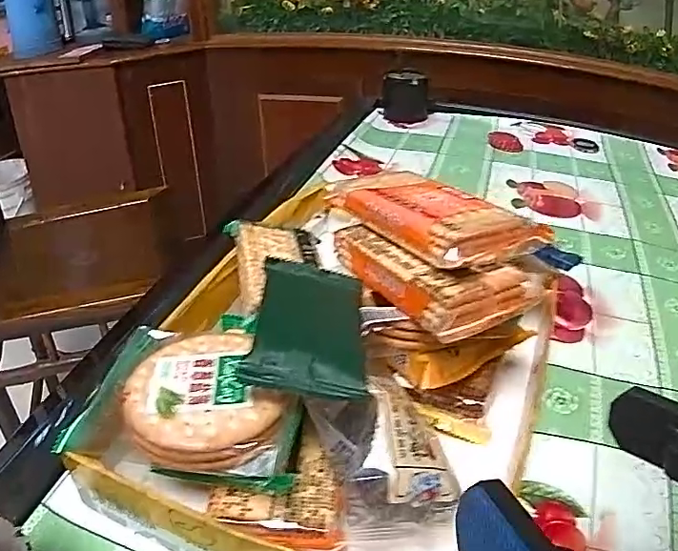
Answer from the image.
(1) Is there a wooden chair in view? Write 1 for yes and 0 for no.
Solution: 1
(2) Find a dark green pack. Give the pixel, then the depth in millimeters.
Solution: <306, 329>, 251mm
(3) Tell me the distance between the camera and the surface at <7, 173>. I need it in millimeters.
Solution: Approx. 1737mm
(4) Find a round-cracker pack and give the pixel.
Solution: <201, 410>
